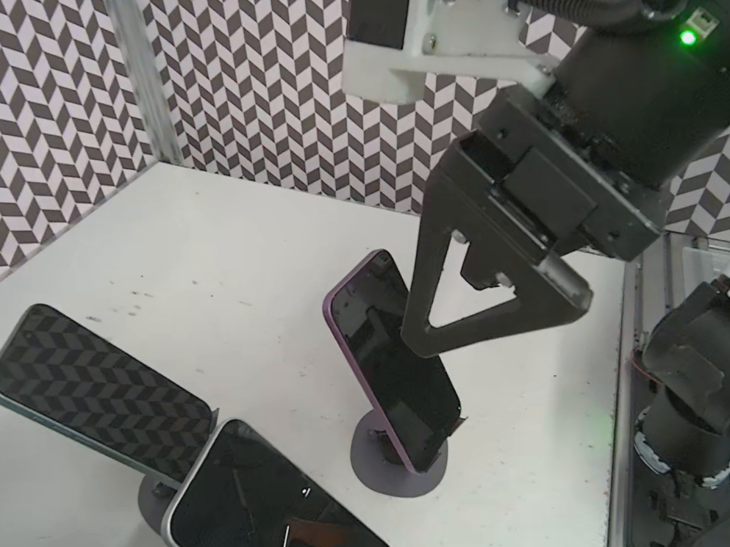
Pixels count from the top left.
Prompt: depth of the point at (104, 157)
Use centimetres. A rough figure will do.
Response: 74 cm or so.

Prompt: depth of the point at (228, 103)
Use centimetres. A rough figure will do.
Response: 77 cm or so.

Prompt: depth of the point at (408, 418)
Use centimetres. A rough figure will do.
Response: 35 cm or so.

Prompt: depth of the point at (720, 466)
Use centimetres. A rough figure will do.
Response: 37 cm or so.

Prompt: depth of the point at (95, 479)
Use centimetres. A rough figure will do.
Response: 40 cm or so.

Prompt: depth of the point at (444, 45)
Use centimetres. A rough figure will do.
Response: 21 cm or so.

